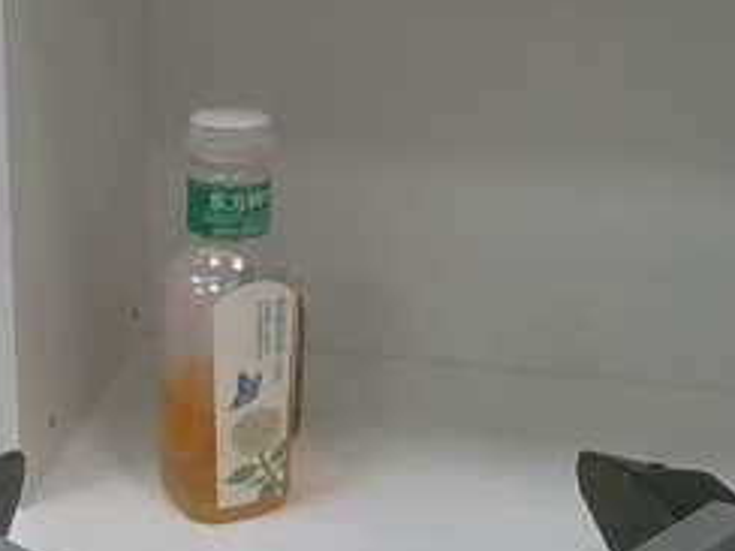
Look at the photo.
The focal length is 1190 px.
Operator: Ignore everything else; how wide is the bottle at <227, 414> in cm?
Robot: around 6.6 cm
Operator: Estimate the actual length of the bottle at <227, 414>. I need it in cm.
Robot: around 20.5 cm
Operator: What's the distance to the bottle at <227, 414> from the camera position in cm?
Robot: around 57.5 cm
